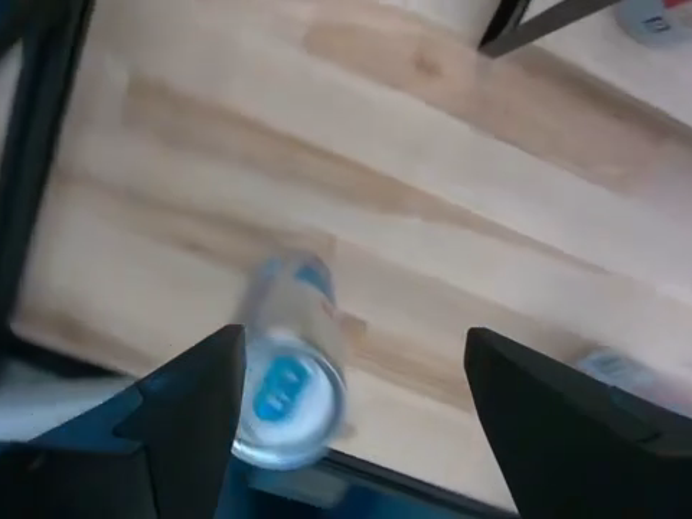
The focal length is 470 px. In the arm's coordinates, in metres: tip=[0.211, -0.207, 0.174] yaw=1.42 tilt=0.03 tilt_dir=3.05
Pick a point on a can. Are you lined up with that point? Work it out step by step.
Can: pixel (291, 411)
Spot straight below the gripper: (332, 199)
Offset right in the picture ≈ -0.019 m
Offset up in the picture ≈ -0.056 m
Picture right, in the arm's axes = (cos(yaw), sin(yaw)) = (cos(1.42), sin(1.42)) = (0.150, 0.989)
Picture up, in the arm's axes = (-sin(yaw), cos(yaw)) = (-0.989, 0.150)
Move = offset right × picture right + offset up × picture up = -0.019 × (0.150, 0.989) + (-0.056) × (-0.989, 0.150) = (0.053, -0.027) m
New position = tip + move = (0.211, -0.207) + (0.053, -0.027) = (0.264, -0.234) m
Distance to move = √(0.053² + (-0.027)²) = 0.059 m
Lined up (within 0.02 m)? 0.059 ≥ 0.02, so no
